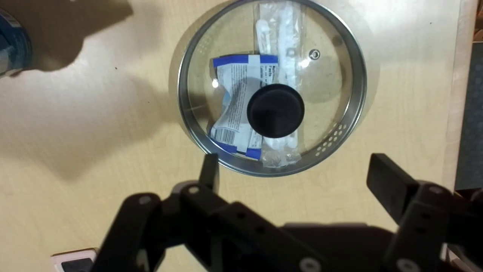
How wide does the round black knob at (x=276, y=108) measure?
Approximately 2.1 inches.

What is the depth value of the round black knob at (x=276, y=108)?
Approximately 10.0 inches.

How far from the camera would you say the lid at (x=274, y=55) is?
Approximately 12.1 inches.

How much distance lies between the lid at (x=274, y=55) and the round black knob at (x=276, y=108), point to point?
Approximately 3.3 inches.

